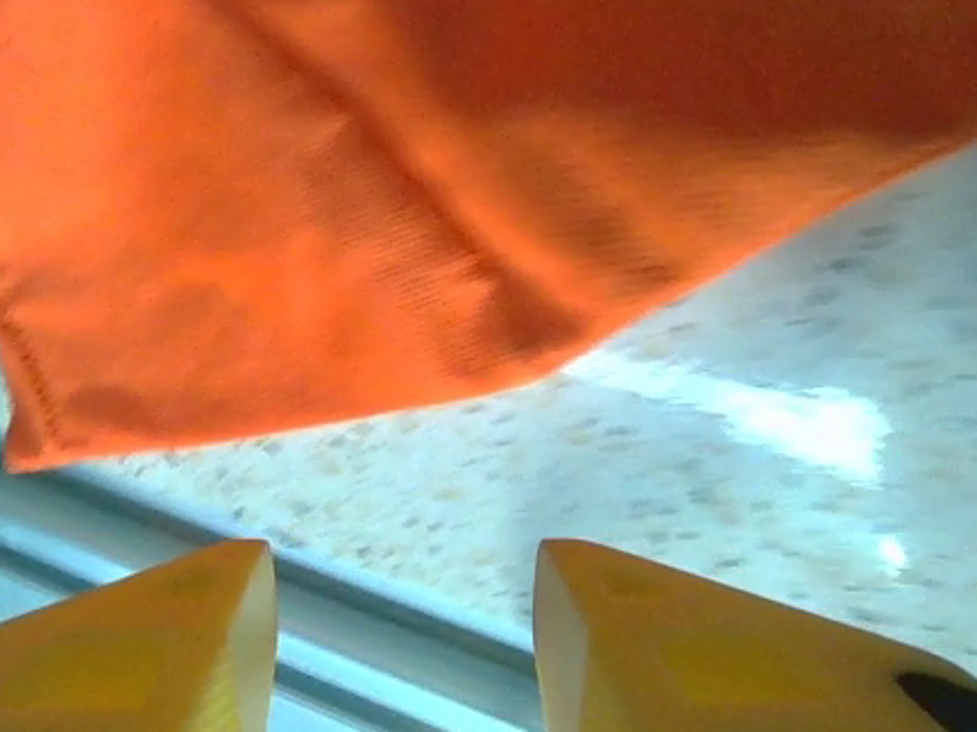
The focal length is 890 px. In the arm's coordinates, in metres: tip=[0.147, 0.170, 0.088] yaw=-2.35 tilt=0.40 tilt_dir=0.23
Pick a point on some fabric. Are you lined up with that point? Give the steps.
Fabric: at (313, 60)
Where the gripper would land: (533, 364)
Gap right in the picture ≈ -0.039 m
Gap up in the picture ≈ 0.051 m
Picture right, in the arm's axes = (cos(yaw), sin(yaw)) = (cos(-2.35), sin(-2.35)) = (-0.703, -0.711)
Picture up, in the arm's axes = (-sin(yaw), cos(yaw)) = (0.711, -0.703)
Move = gap right × picture right + gap up × picture up = -0.039 × (-0.703, -0.711) + 0.051 × (0.711, -0.703) = (0.064, -0.008) m
Goal = tip + move = (0.147, 0.170) + (0.064, -0.008) = (0.211, 0.162) m
Distance to move = √(0.064² + (-0.008)²) = 0.064 m
Lined up (within 0.02 m)? 0.064 ≥ 0.02, so no
